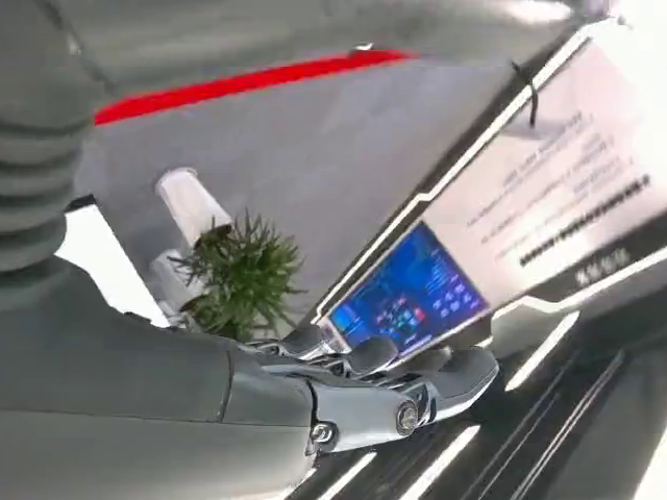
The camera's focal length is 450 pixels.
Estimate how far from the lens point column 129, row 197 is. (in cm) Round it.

260 cm.

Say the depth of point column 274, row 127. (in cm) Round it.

284 cm.

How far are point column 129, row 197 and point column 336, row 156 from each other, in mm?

1607 mm.

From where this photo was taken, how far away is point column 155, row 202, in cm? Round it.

278 cm.

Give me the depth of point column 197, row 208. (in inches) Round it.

102 in.

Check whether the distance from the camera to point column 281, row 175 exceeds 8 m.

No.

